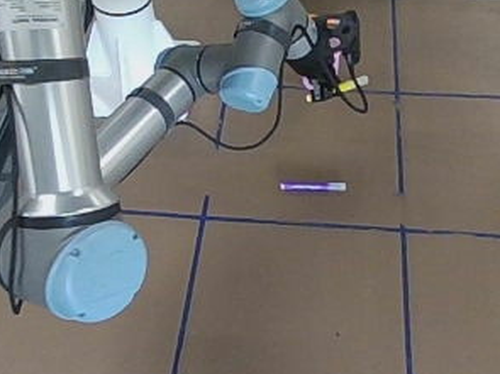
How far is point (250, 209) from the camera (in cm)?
126.7
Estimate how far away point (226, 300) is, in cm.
115.0
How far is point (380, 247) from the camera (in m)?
1.219
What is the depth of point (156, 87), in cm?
92.6
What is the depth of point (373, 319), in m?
1.126
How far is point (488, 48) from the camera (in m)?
1.565
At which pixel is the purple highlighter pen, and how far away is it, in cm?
(288, 185), 129.7 cm
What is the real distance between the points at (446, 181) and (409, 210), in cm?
11.5
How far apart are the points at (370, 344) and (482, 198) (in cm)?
42.0
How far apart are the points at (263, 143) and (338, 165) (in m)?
0.172
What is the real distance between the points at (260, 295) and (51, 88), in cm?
60.4
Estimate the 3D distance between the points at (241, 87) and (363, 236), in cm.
44.4
